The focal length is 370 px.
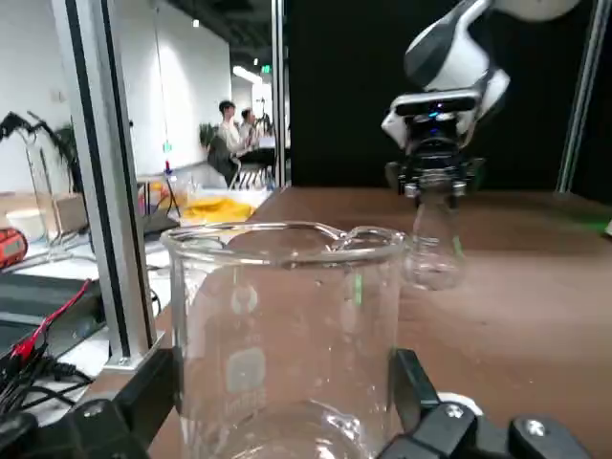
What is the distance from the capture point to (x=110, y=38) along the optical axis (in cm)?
35.9

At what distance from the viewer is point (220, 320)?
5.08 inches

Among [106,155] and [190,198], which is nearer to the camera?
[106,155]

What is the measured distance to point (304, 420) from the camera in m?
0.140

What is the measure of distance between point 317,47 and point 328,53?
4.6cm

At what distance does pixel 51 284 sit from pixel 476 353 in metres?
0.584

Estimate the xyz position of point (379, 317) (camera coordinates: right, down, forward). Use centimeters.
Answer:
(2.8, 3.2, 14.4)

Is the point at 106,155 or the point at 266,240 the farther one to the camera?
the point at 106,155

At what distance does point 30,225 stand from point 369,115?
1.181 metres

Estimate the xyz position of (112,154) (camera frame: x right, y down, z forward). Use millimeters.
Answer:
(-198, -81, 374)

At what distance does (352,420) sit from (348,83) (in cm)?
147.6

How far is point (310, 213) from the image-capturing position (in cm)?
114.3

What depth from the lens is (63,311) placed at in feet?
1.476

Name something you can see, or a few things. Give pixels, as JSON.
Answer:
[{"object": "beaker", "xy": [288, 335]}]

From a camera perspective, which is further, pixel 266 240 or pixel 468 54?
pixel 468 54

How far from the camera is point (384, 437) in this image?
15.7cm

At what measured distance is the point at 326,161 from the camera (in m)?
1.552

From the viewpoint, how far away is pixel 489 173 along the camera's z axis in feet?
4.938
